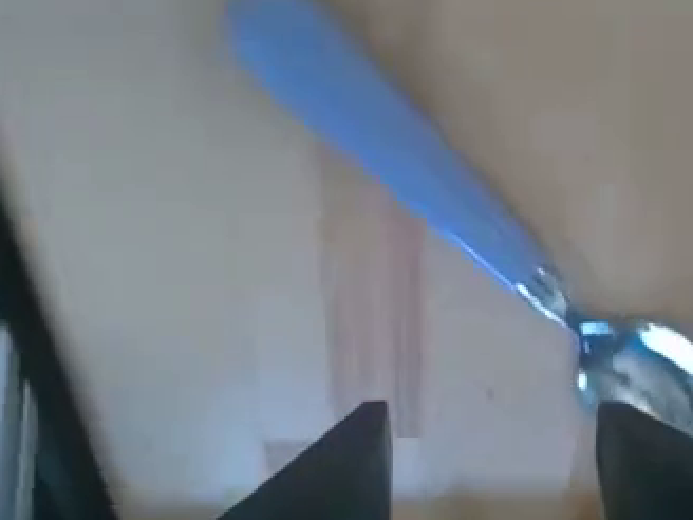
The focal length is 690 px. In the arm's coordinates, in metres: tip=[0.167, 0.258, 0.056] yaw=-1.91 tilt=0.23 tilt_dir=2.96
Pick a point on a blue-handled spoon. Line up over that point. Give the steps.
Blue-handled spoon: at (448, 214)
Going straight down, the gripper lands at: (463, 255)
Error right in the image ≈ -0.004 m
Error up in the image ≈ 0.010 m
Image right, in the arm's axes = (cos(yaw), sin(yaw)) = (cos(-1.91), sin(-1.91)) = (-0.333, -0.943)
Image up, in the arm's axes = (-sin(yaw), cos(yaw)) = (0.943, -0.333)
Move = error right × image right + error up × image up = -0.004 × (-0.333, -0.943) + 0.010 × (0.943, -0.333) = (0.011, 0.000) m
Target = tip + move = (0.167, 0.258) + (0.011, 0.000) = (0.178, 0.258) m
Length of the move = √(0.011² + 0.000²) = 0.011 m
Lined up to begin with (within 0.02 m)? 0.011 < 0.02, so yes
